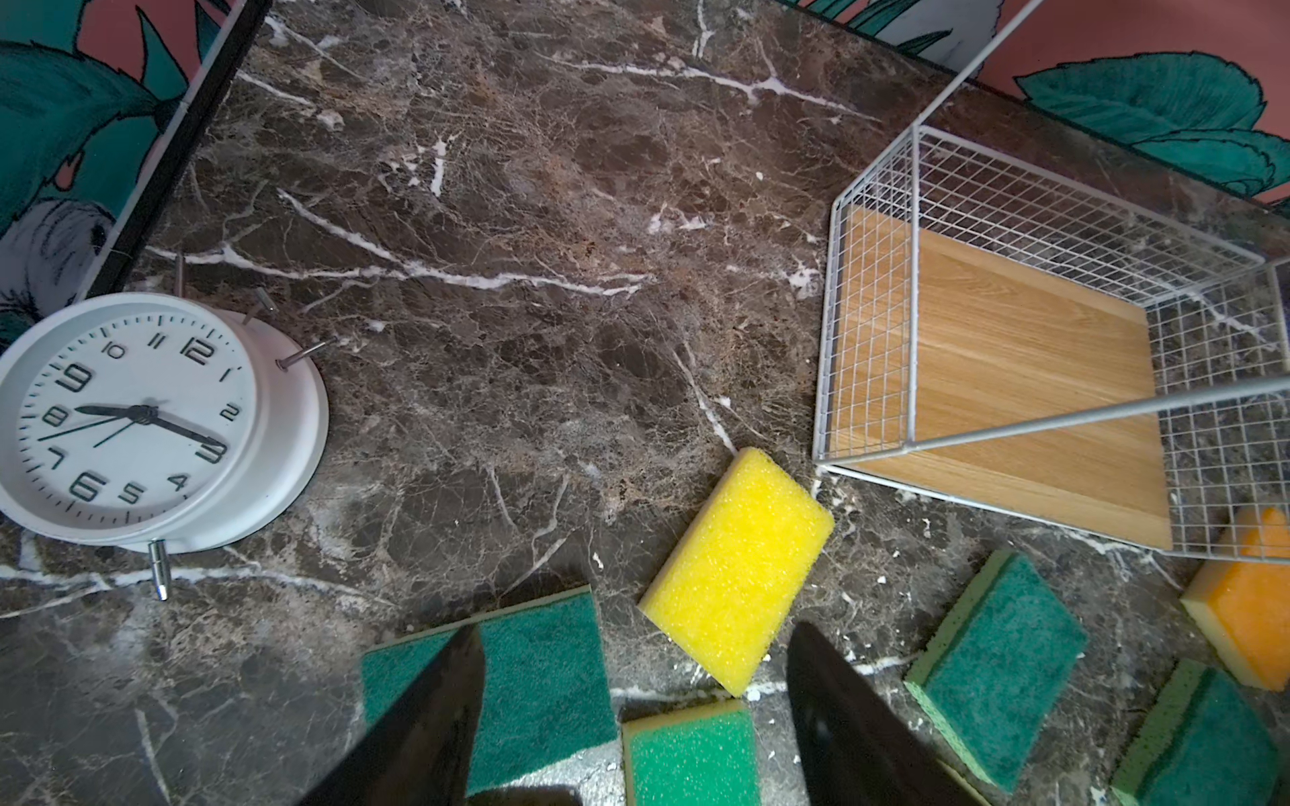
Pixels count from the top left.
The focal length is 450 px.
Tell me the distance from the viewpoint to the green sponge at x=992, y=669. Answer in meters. 0.283 m
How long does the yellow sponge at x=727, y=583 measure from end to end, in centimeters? 11.3 cm
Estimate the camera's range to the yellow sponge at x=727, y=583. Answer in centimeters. 26.1 cm
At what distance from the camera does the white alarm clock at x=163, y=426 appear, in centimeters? 19.9 cm
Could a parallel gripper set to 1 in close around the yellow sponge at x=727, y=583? No
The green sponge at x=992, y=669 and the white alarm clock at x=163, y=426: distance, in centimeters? 46.4 cm
